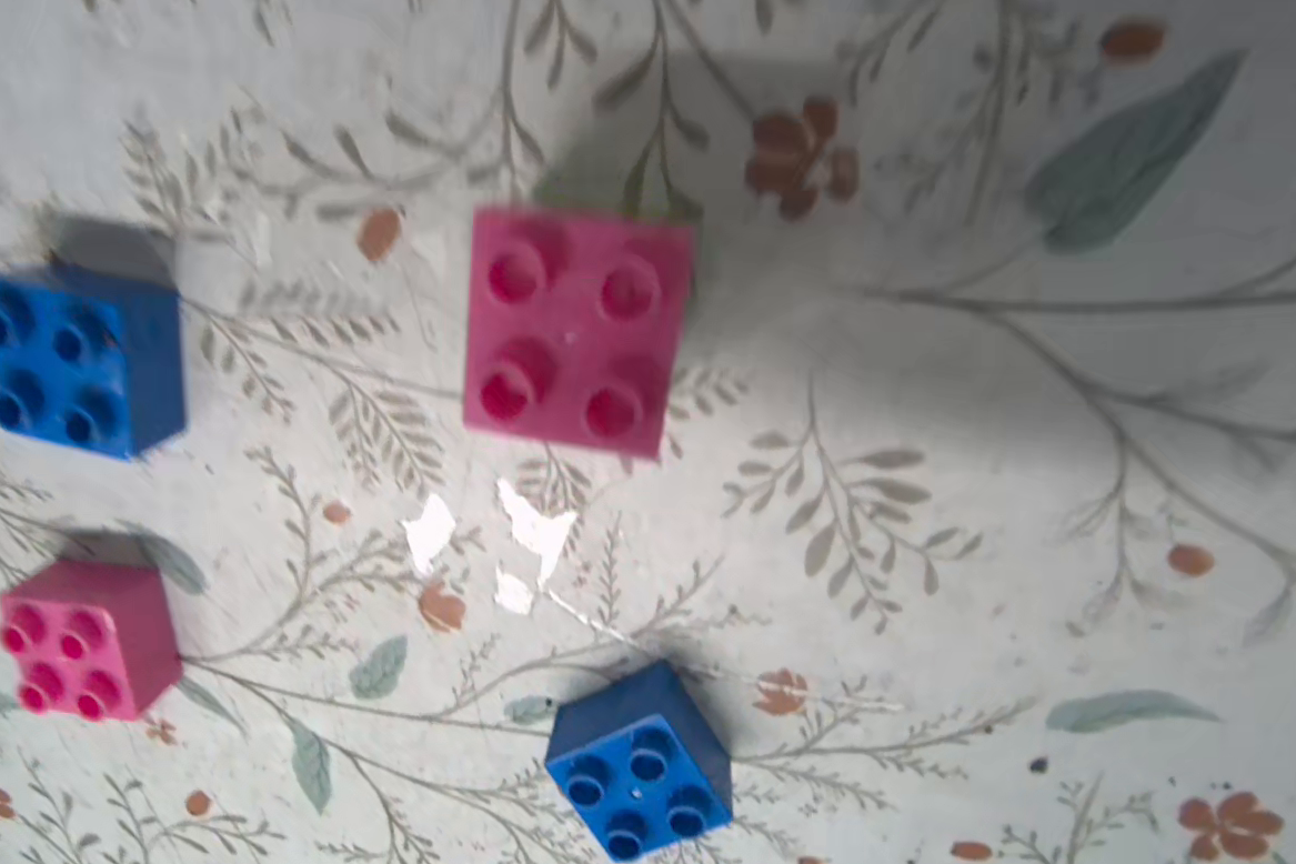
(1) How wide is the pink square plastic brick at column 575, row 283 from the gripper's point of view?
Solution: 1.2 inches
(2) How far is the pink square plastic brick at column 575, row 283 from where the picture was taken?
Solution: 4.2 inches
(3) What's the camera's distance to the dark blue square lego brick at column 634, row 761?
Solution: 6.4 inches
